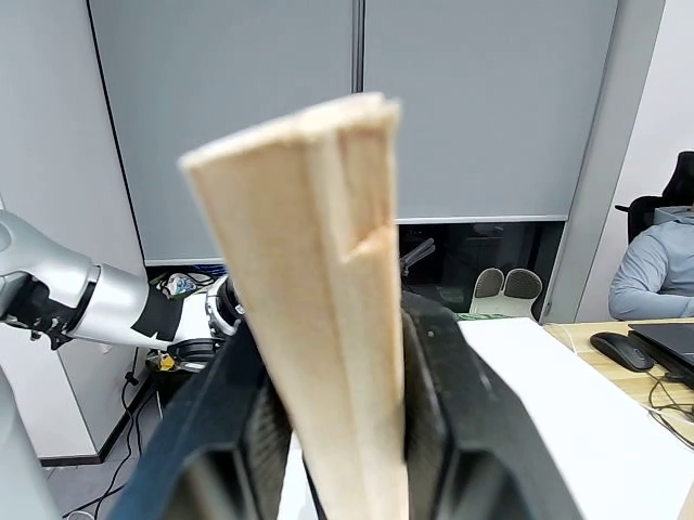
the surface at [317, 284] depth from viewpoint:
57 mm.
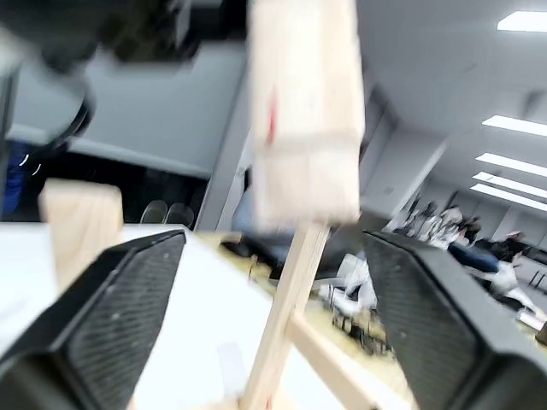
the surface at [110, 378] depth from viewpoint:
61 mm.
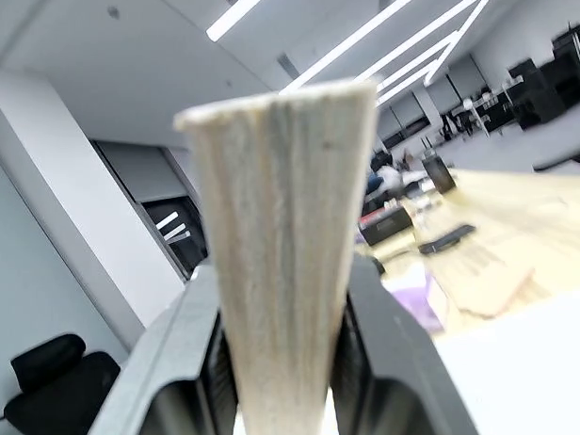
the surface at [334, 305] depth from viewpoint:
60 mm.
